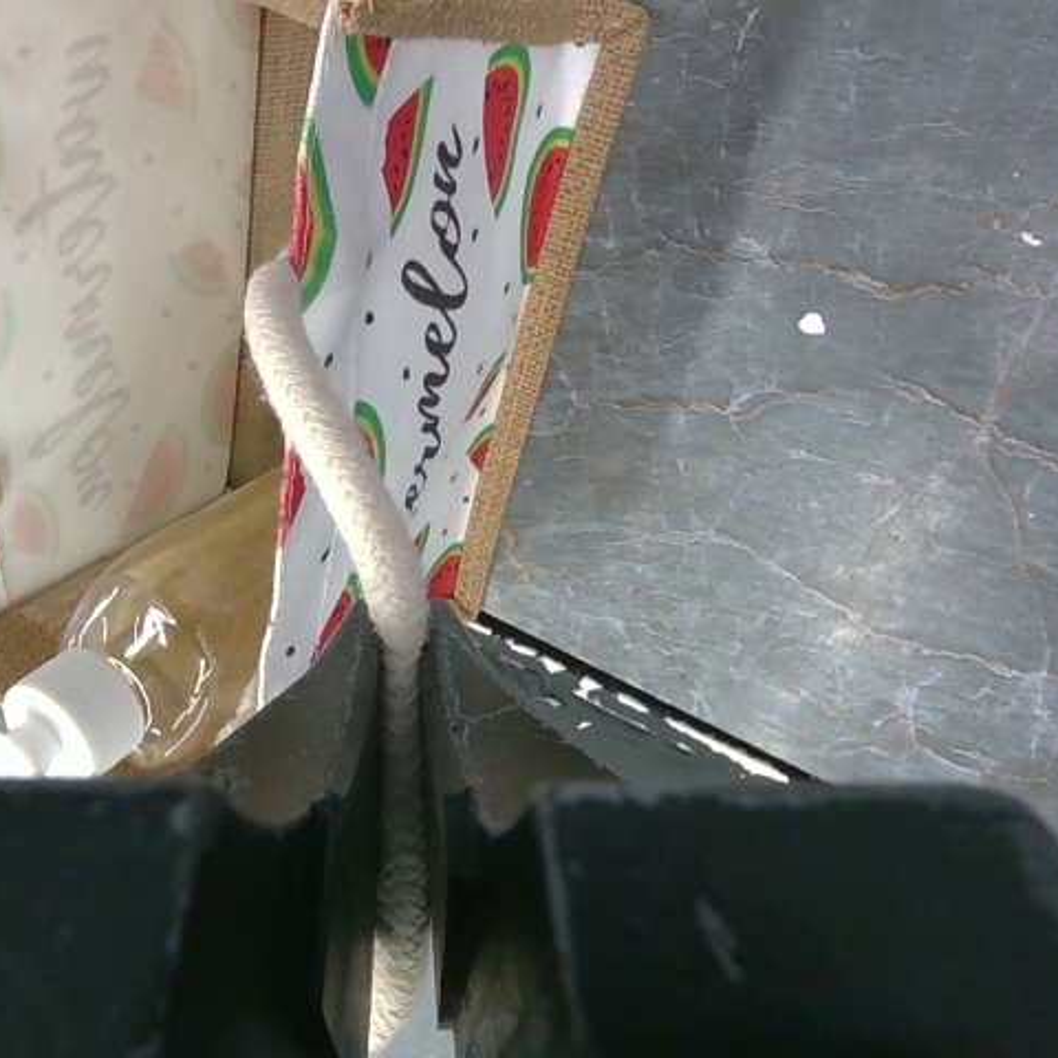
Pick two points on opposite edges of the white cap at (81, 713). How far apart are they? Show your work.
True size ≈ 3.3 cm
Endpoints: (3, 713), (144, 713)
Size in pixels = 144 − 3 = 141 px
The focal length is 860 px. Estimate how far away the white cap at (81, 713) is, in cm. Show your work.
Distance = focal length × true size ÷ size in pixels = 860 × 3.3 ÷ 141 = 20.1 cm
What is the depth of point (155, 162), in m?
0.285
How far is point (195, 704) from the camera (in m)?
0.226
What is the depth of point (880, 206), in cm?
23.4
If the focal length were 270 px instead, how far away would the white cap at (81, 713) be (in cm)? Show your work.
Distance = focal length × true size ÷ size in pixels = 270 × 3.3 ÷ 141 = 6.3 cm
